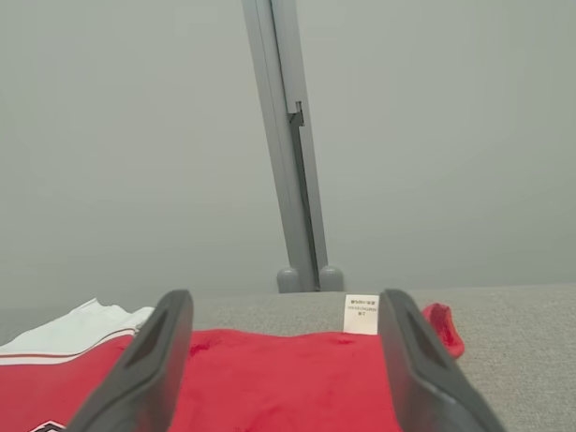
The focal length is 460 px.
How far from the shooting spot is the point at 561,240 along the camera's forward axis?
0.656 m

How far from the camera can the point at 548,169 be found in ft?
2.064

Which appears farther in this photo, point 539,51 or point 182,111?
point 182,111

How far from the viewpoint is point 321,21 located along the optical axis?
0.629m

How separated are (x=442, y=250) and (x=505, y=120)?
199 mm

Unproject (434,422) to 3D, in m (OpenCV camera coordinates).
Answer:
(0.024, 0.034, 0.075)

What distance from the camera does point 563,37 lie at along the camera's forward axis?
57.6cm

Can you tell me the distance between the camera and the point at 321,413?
0.838ft

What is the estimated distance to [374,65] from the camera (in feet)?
2.076

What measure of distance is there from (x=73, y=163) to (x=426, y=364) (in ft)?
2.613

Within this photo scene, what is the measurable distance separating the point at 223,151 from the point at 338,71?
0.668 ft

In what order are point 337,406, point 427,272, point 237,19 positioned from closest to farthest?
point 337,406, point 237,19, point 427,272

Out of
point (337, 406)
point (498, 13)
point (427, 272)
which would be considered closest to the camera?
point (337, 406)

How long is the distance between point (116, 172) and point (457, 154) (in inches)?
20.65

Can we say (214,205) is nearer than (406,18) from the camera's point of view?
No

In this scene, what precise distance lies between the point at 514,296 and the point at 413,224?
0.318m

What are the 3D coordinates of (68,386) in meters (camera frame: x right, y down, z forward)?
(-0.157, 0.122, 0.319)

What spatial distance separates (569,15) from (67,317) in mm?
655

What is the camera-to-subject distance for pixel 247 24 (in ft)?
2.129

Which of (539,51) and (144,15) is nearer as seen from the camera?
(539,51)

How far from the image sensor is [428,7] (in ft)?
1.958

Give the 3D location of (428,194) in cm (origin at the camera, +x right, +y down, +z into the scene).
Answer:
(20.1, -3.0, 67.5)

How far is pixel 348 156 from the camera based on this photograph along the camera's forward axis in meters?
0.681
